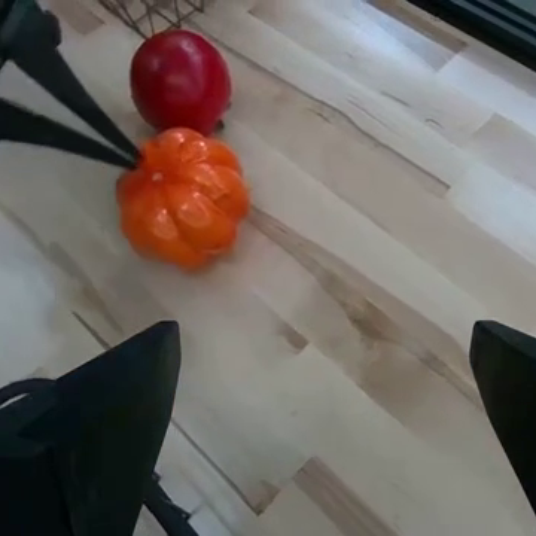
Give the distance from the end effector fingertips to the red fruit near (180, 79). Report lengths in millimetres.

About 261 mm straight-line.

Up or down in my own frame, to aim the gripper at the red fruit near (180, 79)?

Move up.

